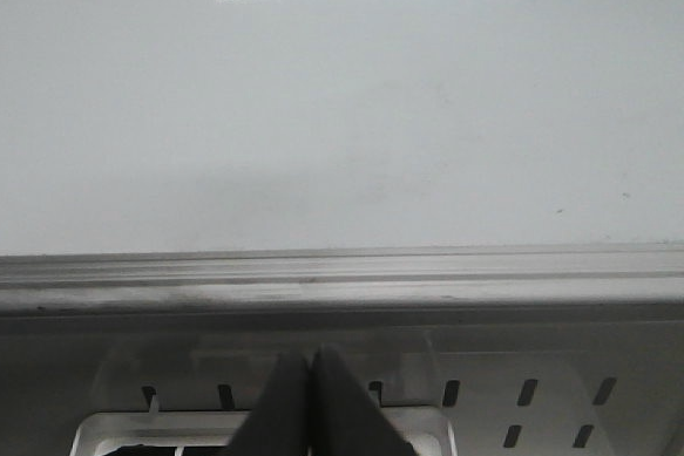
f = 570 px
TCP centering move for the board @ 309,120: 1 millimeter to the left, 39 millimeters up
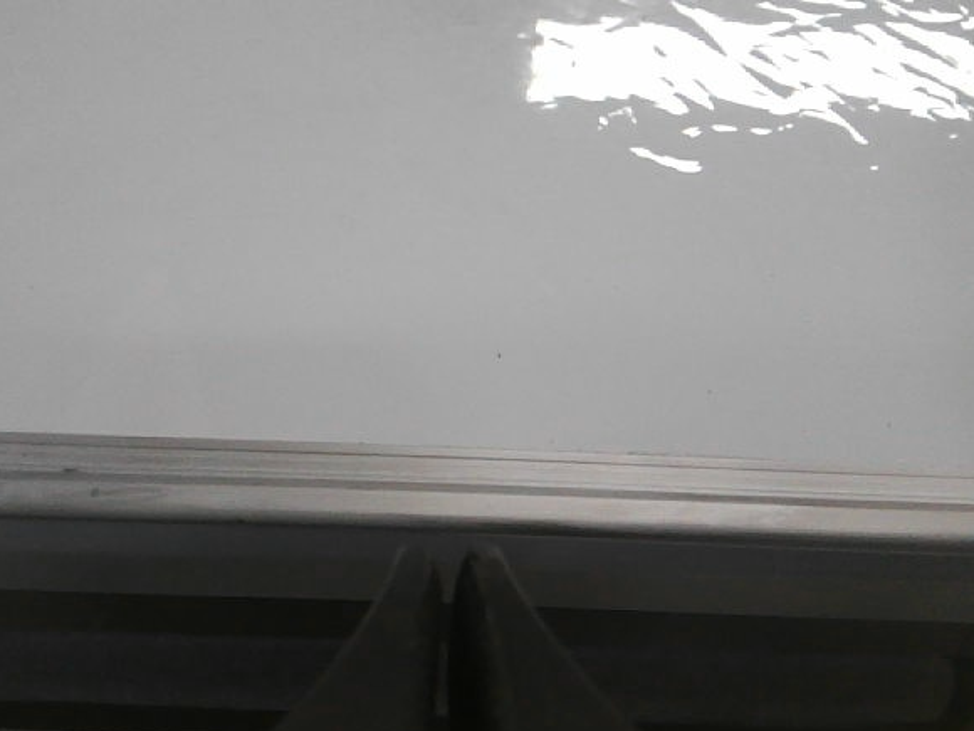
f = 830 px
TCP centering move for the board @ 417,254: 7 millimeters to the left, 26 millimeters up
